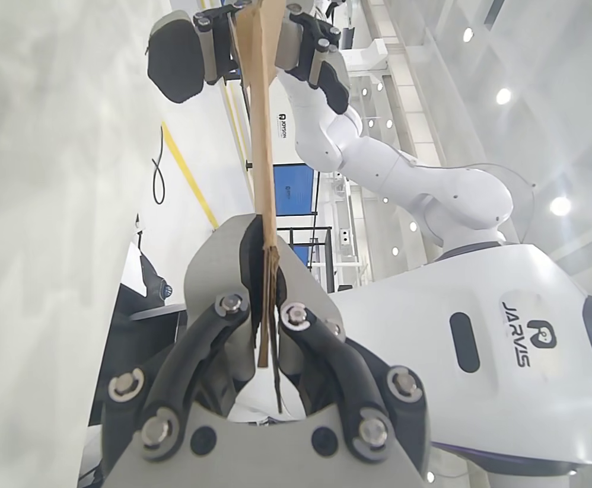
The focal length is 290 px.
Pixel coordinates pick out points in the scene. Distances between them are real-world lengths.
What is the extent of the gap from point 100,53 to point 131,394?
0.346 m

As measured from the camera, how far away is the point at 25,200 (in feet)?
0.592

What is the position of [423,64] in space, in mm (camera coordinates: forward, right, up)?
(5302, 2360, 3313)

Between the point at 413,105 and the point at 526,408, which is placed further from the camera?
the point at 413,105

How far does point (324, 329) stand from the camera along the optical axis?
0.086 m

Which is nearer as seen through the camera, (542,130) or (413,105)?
(542,130)

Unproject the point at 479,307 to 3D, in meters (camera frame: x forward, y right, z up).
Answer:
(0.357, 0.222, -0.077)

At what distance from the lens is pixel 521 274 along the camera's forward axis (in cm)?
37.5

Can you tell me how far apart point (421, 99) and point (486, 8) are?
1.546 meters

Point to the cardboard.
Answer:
(261, 149)

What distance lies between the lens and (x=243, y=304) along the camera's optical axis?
0.290ft

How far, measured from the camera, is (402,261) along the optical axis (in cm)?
523.9

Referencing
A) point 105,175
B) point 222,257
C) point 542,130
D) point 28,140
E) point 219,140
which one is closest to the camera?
point 222,257

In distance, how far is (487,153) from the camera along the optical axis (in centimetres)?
448.0

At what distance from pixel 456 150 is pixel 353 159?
5.157 meters

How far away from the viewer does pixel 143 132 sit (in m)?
0.359

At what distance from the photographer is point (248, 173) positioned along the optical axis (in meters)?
4.372

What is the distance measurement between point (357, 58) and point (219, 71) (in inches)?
262.30
